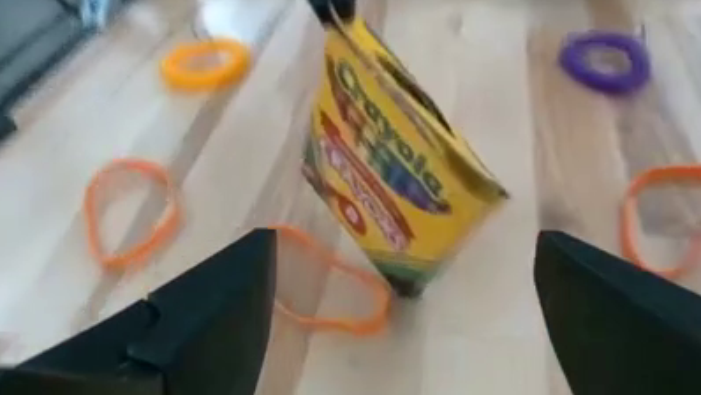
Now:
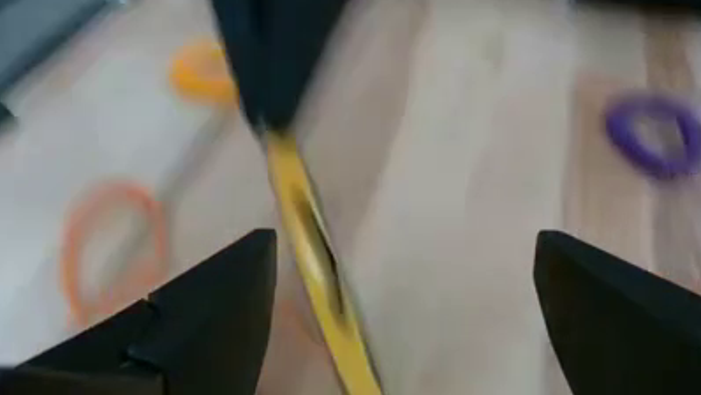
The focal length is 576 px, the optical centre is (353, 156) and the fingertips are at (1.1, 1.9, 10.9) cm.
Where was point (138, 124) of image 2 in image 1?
[138, 117]
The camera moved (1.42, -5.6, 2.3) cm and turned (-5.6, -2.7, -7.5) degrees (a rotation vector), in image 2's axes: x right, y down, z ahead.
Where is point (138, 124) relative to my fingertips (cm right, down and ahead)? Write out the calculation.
In image 1: (138, 117)
Lens distortion: small
With the camera's turn undone = (138, 117) rotated by (5.6, 2.7, 7.5) degrees = (176, 35)
Shift in y = 35 − 124 = -89 px
Pixels from centre = 35 − 156 = -121 px
Depth = (focal length × move down − pixels from centre × move ahead) / shift = (576 × (-5.6) − (-121) × 2.3) / (-89) = (-3225.6 − (-278.3)) / (-89) = -2947.3 / (-89) = 33.1 cm
Right of the camera ≈ -12.5 cm
Down from the camera ≈ -1.9 cm
From the fingertips = (right, down, depth) − fingertips = (-12.5, -1.9, 33.1) − (1.1, 1.9, 10.9) = (-13.6, -3.8, 22.2) cm
If I closed now, would that point be between the fingertips? no
